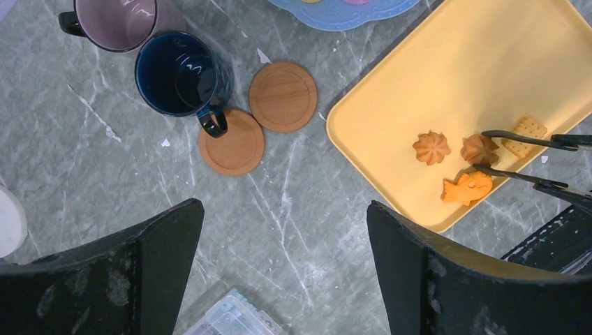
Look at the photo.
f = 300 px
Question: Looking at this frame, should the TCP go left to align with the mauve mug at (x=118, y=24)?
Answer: Yes

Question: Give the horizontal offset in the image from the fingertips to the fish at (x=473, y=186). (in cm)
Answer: 23.2 centimetres to the right

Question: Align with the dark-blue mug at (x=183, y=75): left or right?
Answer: Left

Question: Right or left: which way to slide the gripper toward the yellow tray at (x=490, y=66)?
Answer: Right

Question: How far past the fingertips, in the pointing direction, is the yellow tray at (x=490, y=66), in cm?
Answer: 25.5 centimetres

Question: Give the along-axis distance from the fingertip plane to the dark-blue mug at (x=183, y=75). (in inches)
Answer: 10.3 inches

